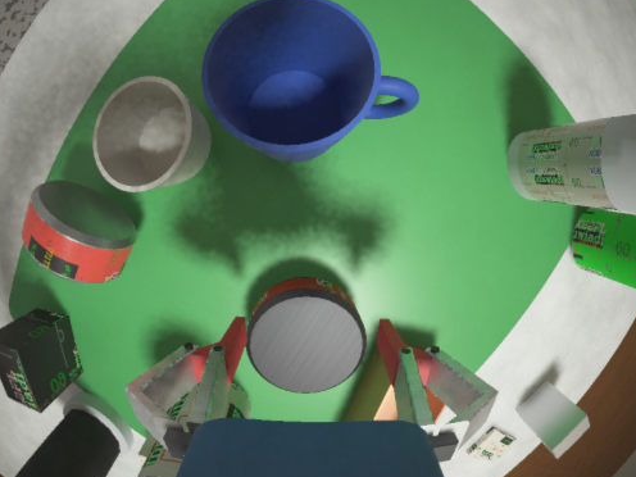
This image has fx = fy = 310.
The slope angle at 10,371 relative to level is 0 degrees.
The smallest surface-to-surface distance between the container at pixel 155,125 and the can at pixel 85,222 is 1 inch.
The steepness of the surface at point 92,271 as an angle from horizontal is 58 degrees.
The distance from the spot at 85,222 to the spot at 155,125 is 4 inches.
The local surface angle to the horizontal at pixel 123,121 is 85 degrees.
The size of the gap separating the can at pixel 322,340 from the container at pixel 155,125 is 4 inches.
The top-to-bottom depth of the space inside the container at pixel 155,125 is 2 inches.
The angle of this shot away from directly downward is 10 degrees.
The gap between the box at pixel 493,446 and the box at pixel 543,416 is 1 inch.
